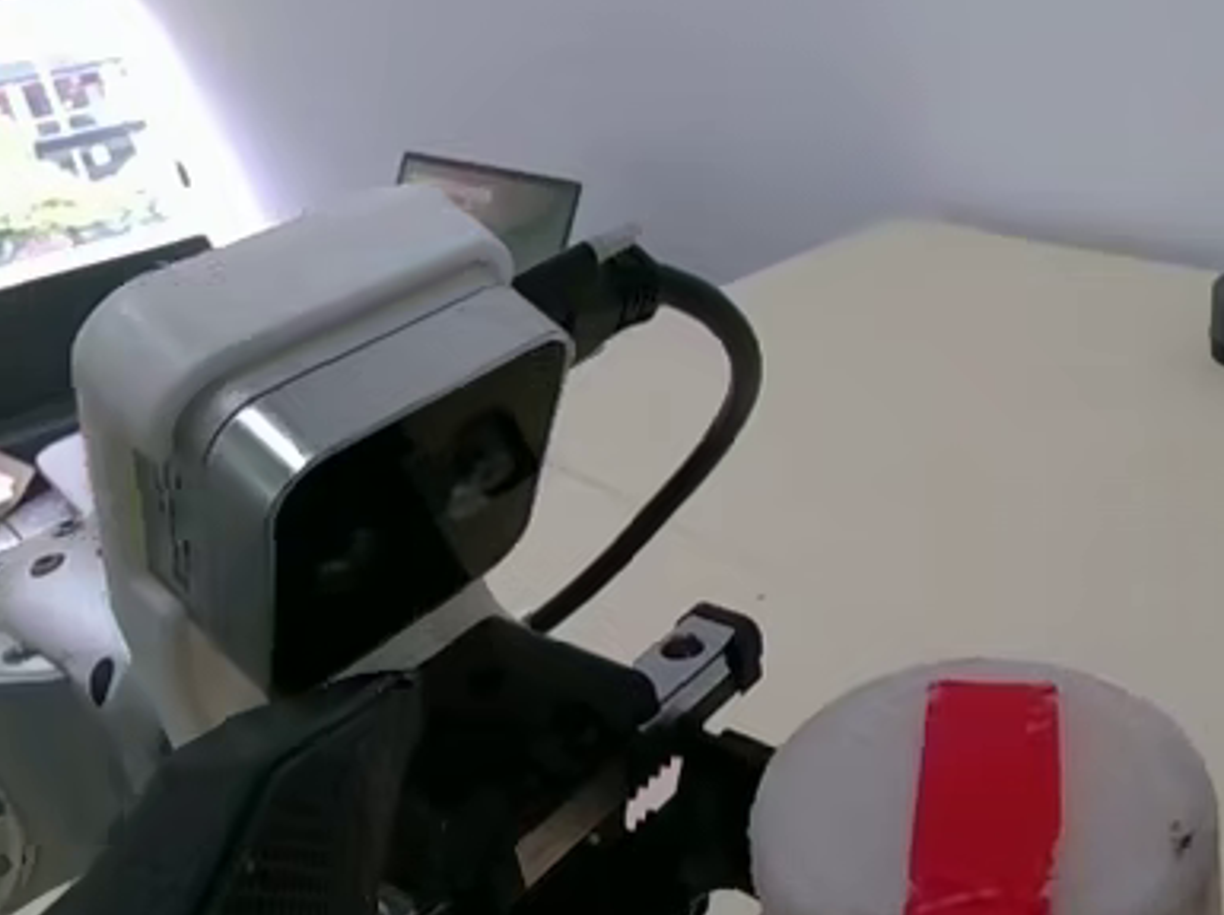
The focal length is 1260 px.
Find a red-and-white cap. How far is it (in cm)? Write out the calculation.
Location: (983, 837)
Endpoints: (765, 913), (1219, 887)
Apparent size = √((1219 - 765)² + (913 - 887)²) = 455 px
True size ≈ 3.4 cm
Distance = focal length × true size / apparent size = 1260 × 3.4 / 455 = 9.4 cm
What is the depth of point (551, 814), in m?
0.156
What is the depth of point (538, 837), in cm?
15.5
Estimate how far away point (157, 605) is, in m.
0.139
